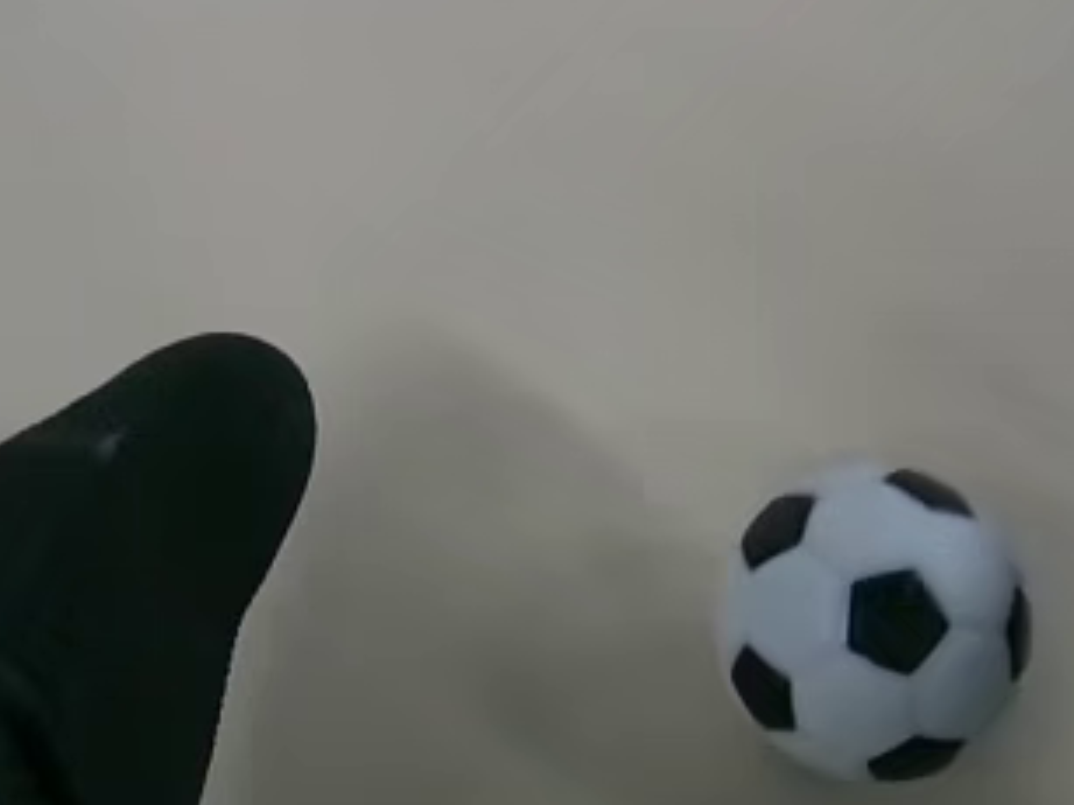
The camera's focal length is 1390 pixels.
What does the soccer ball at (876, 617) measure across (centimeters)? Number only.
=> 2.2
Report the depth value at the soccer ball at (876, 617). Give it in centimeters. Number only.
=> 10.0
